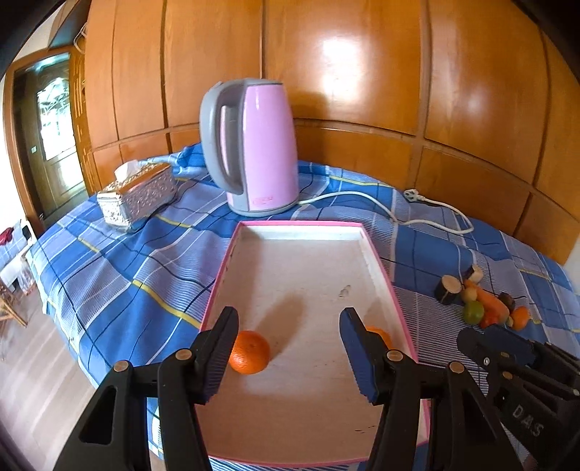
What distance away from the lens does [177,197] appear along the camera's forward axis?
489mm

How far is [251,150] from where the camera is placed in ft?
1.064

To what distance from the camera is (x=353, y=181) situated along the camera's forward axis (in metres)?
0.506

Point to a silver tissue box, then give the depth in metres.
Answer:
(136, 196), 0.367 metres

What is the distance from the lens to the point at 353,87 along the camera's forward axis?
38.7 centimetres

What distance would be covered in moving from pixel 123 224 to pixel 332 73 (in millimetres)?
569

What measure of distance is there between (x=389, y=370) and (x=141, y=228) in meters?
0.485

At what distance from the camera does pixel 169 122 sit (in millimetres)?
589

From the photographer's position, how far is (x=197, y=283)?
0.260 meters

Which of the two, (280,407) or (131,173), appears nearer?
(280,407)

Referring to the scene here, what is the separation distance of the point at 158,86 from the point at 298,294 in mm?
813

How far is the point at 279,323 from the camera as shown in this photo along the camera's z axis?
0.224 m

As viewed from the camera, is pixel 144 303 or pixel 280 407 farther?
pixel 144 303

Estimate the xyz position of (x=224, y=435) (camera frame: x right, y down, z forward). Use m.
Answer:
(-0.052, 0.149, 0.131)

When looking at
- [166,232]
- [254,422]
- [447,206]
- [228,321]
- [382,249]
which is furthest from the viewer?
[447,206]

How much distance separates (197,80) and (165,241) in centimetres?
51.3

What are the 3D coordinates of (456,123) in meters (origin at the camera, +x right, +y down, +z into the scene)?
(0.386, -0.297, 0.334)

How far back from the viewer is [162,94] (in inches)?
20.72

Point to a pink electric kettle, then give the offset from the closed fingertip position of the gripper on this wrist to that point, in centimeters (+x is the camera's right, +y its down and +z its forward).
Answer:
(254, 145), offset (-5.3, -20.4, 19.1)

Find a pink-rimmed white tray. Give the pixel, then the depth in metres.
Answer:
[373, 254], 0.272 metres
